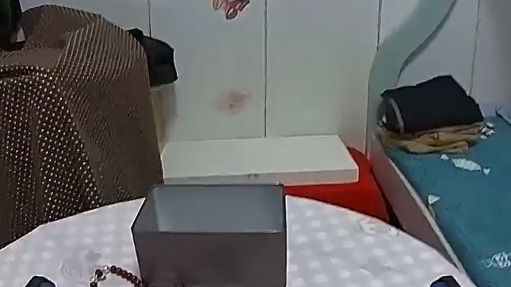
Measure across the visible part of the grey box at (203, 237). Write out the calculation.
Physical span ~ 13.9 cm
Edges: (133, 237), (286, 237)
Apparent span = 286 - 133 = 153 px
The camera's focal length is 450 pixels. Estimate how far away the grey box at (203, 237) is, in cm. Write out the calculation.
Distance from the camera = focal length * physical span / apparent span = 450 * 13.9 / 153 = 40.9 cm
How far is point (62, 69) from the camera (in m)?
0.815
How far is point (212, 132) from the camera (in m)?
1.626
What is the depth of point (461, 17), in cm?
144.5
